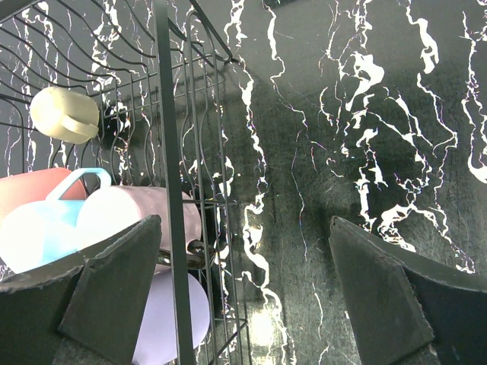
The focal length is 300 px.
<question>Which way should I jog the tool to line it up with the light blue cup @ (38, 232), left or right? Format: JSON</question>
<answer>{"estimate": "left"}</answer>
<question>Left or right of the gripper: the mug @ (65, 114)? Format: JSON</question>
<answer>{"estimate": "left"}</answer>
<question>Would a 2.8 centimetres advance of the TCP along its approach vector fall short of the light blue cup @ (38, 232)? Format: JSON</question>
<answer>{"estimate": true}</answer>
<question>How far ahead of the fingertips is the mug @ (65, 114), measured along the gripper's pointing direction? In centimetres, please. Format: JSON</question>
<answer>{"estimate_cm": 20.6}</answer>
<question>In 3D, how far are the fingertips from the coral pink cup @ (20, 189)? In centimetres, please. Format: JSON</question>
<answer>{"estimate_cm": 29.5}</answer>
